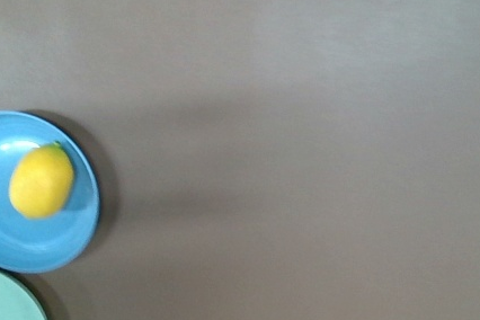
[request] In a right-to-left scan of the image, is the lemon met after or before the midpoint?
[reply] after
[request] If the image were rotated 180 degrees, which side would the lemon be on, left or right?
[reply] right
